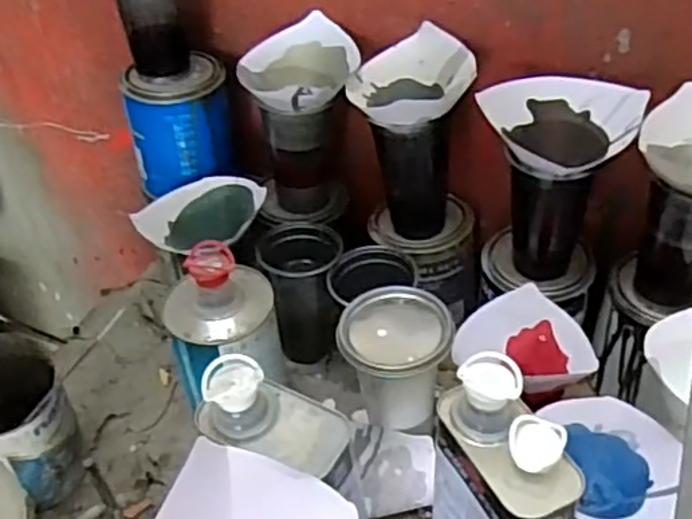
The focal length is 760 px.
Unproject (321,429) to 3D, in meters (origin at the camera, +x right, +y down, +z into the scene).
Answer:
(-0.018, 0.123, 0.550)

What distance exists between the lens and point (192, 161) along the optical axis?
0.802 m

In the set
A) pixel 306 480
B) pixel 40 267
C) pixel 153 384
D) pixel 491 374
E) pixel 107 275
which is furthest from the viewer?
pixel 40 267

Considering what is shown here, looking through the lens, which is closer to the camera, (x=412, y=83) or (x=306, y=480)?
(x=306, y=480)

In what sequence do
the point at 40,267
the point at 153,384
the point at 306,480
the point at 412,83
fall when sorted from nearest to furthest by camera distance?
1. the point at 306,480
2. the point at 412,83
3. the point at 153,384
4. the point at 40,267

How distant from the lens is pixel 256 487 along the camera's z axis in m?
0.435

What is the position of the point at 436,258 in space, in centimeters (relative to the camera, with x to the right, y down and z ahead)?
(9.2, -0.1, 77.5)

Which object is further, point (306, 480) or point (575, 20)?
point (575, 20)

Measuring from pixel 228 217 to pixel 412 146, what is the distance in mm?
214

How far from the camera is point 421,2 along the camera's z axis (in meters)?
0.702

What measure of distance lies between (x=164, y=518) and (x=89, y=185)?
0.791 metres

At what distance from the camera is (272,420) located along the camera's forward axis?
1.863ft

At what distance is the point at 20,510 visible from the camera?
0.385m

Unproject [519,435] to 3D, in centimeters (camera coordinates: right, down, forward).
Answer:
(11.7, 11.9, 51.5)

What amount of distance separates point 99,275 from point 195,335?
23.24 inches

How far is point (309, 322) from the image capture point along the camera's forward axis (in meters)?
0.803

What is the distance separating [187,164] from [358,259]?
20.8cm

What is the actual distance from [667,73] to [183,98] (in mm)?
444

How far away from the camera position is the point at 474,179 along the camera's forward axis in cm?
80.2

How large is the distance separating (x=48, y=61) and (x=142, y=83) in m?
0.237

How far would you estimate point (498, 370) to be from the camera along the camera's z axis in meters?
0.530

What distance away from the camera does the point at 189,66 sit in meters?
0.786

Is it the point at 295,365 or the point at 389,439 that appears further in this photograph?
the point at 295,365
